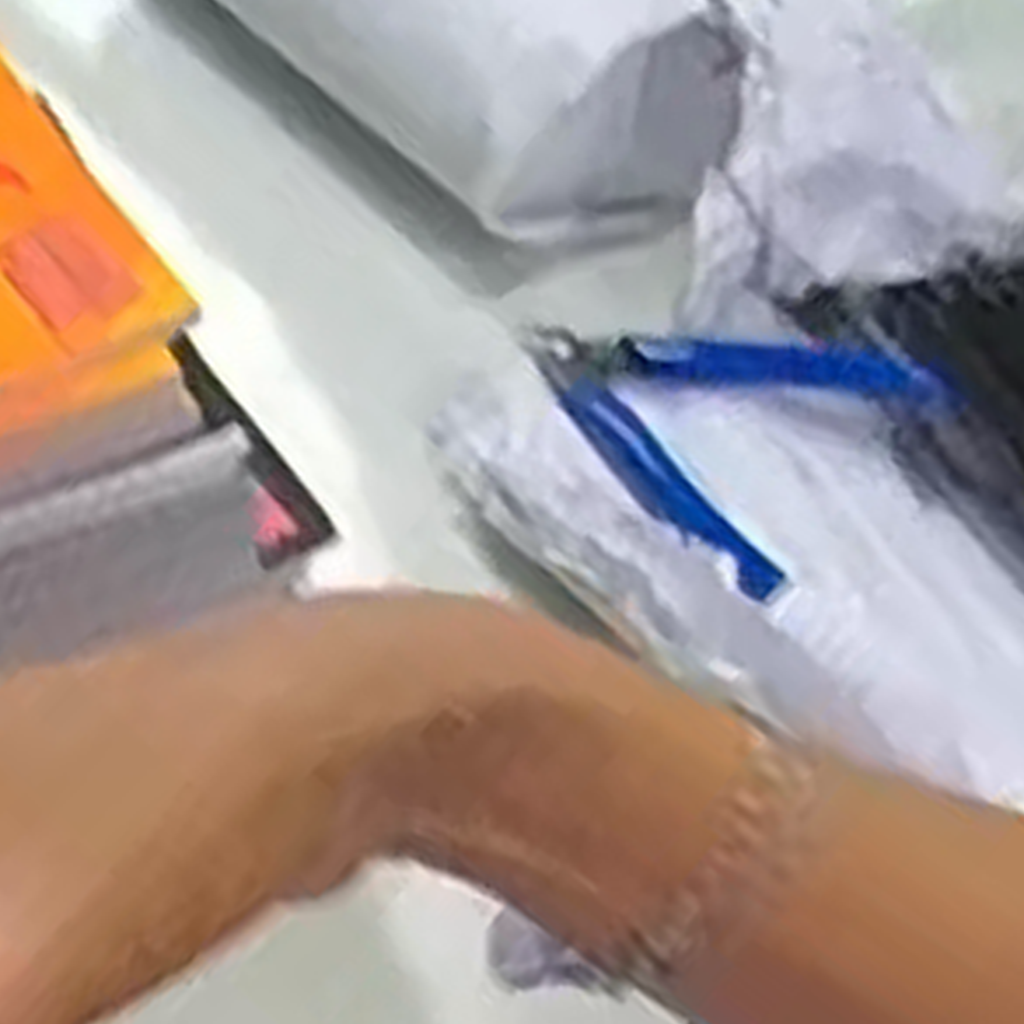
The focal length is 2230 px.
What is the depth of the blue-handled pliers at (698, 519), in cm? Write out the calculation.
Edges: (553, 402), (949, 402)
Actual size across the line of sight ≈ 11.9 cm
Size in the image = 949 - 553 = 396 px
Depth = focal length * actual size / size in the image = 2230 * 11.9 / 396 = 67.0 cm
